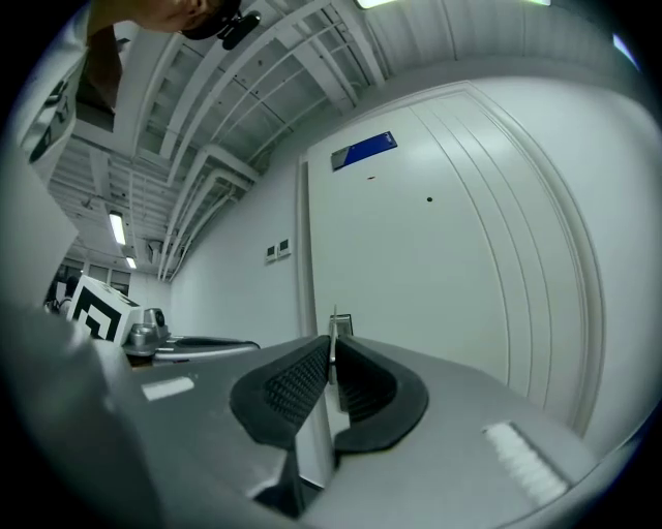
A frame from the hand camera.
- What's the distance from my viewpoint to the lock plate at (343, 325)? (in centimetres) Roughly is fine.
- Seen from the camera, the lock plate at (343, 325) lies at a depth of 44cm.
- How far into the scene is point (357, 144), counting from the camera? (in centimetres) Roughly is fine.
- Point (357, 144) appears at a camera distance of 59cm.
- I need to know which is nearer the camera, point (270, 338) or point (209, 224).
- Between point (270, 338) and point (209, 224), the one closer to the camera is point (270, 338).
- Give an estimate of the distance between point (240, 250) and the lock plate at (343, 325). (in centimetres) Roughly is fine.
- The estimated distance from the lock plate at (343, 325) to point (240, 250) is 94cm.
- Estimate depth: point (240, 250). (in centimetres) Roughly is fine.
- The estimated depth of point (240, 250) from the camera is 101cm.
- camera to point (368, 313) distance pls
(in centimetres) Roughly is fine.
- The distance from the camera to point (368, 313) comes out to 43cm.
